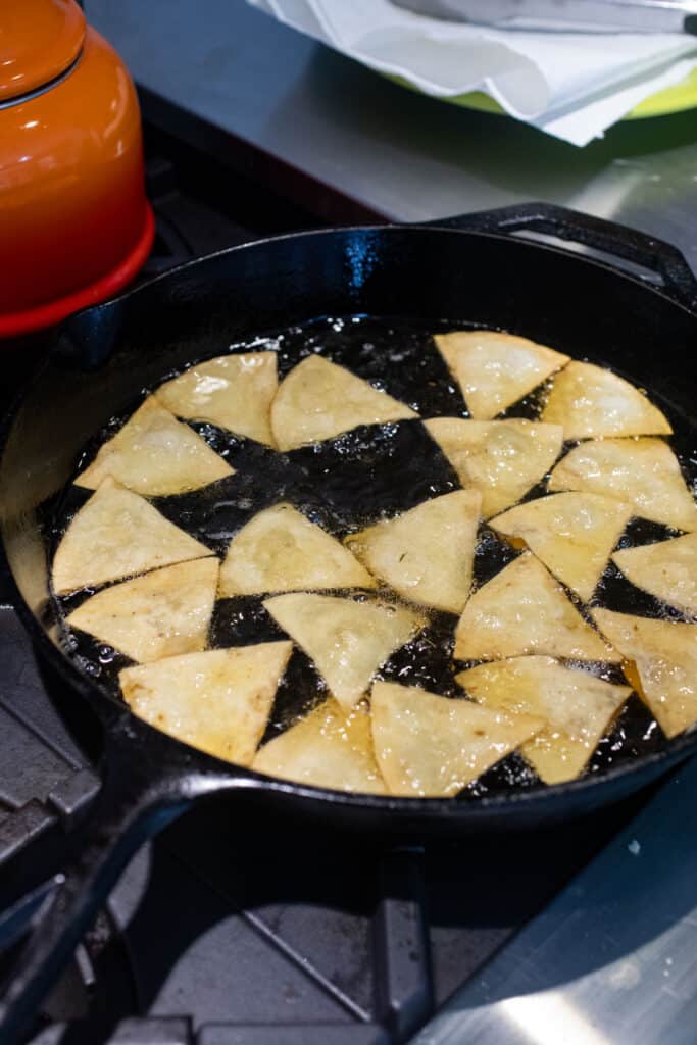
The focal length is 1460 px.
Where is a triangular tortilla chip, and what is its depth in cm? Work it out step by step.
Position in the image: (438, 739)
Opposite edges: (374, 737), (540, 729)
Size in the image = √((540 - 374)² + (737 - 729)²) = 166 px
Real size ≈ 7.3 cm
Depth = focal length × real size / size in the image = 1460 × 7.3 / 166 = 64.2 cm
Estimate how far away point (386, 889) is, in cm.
59.5
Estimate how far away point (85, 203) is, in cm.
76.9
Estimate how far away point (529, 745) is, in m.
0.64
